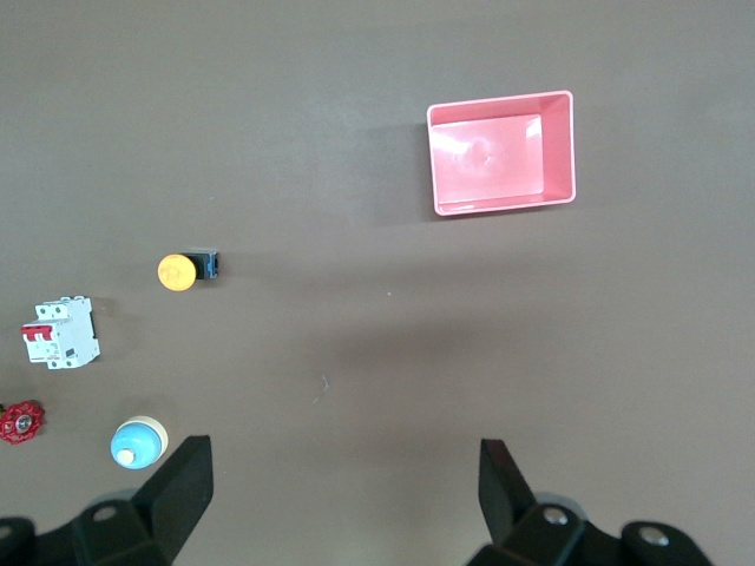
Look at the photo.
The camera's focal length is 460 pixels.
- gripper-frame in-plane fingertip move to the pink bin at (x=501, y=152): Right by 15.3 cm, up by 16.8 cm.
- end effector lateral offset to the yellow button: Left by 19.4 cm.
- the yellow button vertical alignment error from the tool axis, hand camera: Up by 3.8 cm.
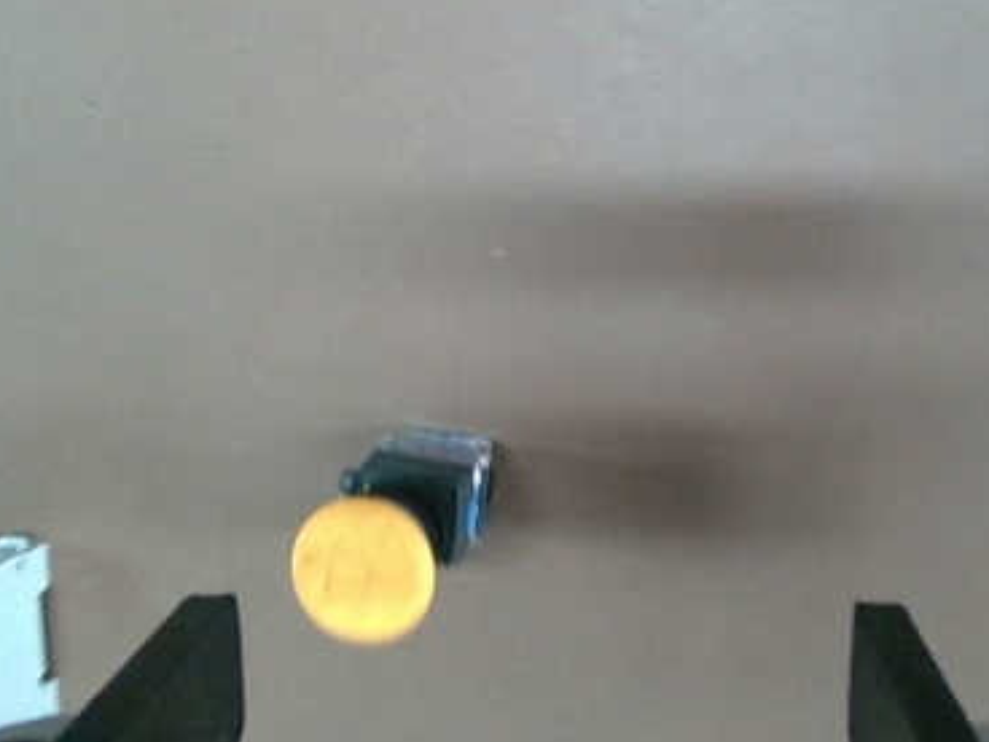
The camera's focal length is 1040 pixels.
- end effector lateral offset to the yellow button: Left by 5.5 cm.
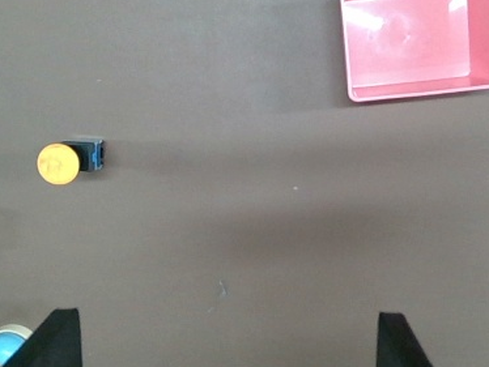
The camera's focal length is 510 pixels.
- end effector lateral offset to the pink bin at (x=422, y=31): Right by 17.3 cm.
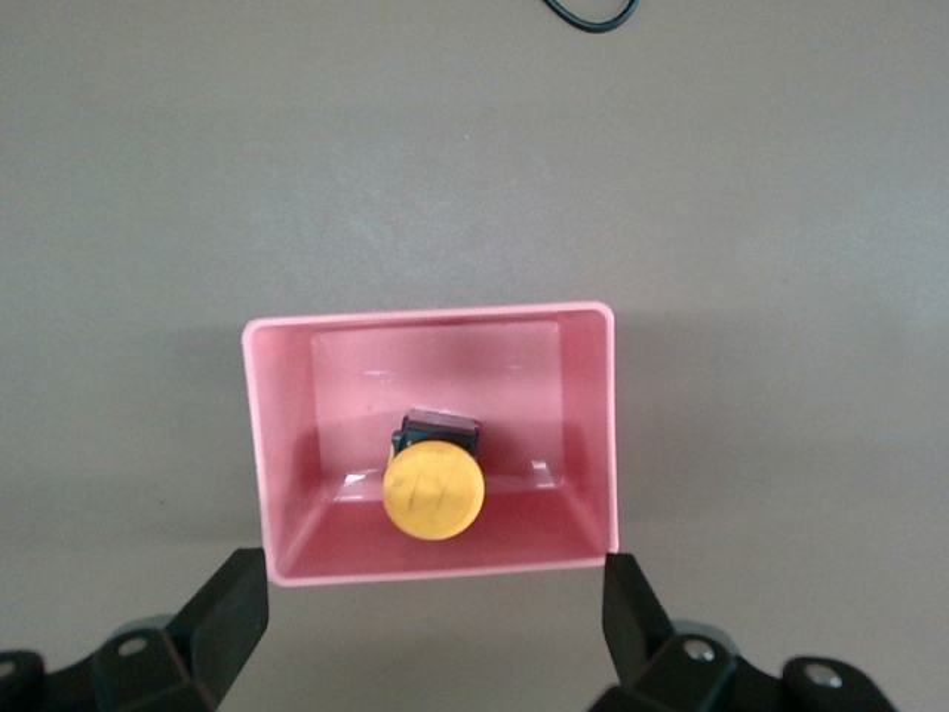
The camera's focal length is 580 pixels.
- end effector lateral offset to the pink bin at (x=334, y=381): Left by 6.0 cm.
